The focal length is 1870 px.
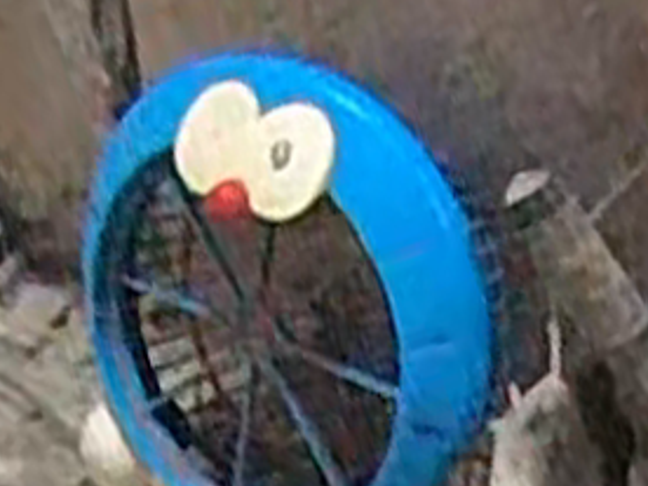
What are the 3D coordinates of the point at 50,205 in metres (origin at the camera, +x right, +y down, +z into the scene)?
(-0.156, -0.021, 1.066)

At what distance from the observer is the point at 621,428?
2.683ft

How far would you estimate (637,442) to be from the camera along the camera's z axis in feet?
2.701

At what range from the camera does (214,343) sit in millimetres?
965

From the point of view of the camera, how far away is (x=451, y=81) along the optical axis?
0.952 metres

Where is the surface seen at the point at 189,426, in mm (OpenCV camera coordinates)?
(-70, 95, 965)

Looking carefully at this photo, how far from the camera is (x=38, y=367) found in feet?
3.468

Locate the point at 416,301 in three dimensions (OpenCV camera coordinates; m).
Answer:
(0.041, 0.026, 0.829)

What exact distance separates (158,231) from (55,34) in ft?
0.816

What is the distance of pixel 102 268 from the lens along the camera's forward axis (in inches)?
36.20

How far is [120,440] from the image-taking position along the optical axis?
3.116ft

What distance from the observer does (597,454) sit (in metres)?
0.816

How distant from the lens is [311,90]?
2.709 feet
